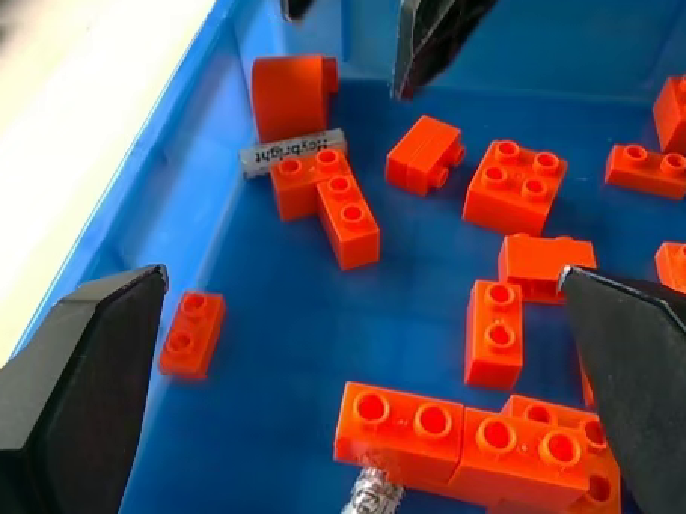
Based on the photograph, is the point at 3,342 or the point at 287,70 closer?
the point at 3,342

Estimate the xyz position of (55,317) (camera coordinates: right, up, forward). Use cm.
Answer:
(-3.7, -0.8, 7.4)

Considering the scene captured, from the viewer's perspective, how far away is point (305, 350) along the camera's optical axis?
0.682 feet

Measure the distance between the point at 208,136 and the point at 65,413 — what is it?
0.581ft

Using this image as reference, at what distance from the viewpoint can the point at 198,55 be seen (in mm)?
219

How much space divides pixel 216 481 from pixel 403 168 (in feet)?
0.455

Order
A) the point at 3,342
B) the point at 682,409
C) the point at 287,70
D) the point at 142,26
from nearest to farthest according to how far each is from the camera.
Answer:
the point at 682,409 → the point at 3,342 → the point at 287,70 → the point at 142,26

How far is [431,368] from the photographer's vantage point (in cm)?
20.4

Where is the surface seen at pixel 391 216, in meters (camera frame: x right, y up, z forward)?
(0.019, 0.017, 0.243)

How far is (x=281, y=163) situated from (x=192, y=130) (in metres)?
0.039

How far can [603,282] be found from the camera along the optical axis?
9.4cm

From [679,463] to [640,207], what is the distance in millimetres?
191

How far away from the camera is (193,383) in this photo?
7.84 inches

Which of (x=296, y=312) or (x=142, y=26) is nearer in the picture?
(x=296, y=312)

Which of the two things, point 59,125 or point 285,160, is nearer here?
point 285,160

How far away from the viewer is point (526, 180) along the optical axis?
0.224 metres

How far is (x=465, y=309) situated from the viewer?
217mm

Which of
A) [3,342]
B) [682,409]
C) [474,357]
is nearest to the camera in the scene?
[682,409]

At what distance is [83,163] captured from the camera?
0.267 metres

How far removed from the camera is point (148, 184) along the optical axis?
0.606 ft

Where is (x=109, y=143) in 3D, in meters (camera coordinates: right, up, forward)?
(-0.110, 0.053, 0.273)

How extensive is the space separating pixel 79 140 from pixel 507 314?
8.28 inches

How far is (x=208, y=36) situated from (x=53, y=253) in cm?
10.8
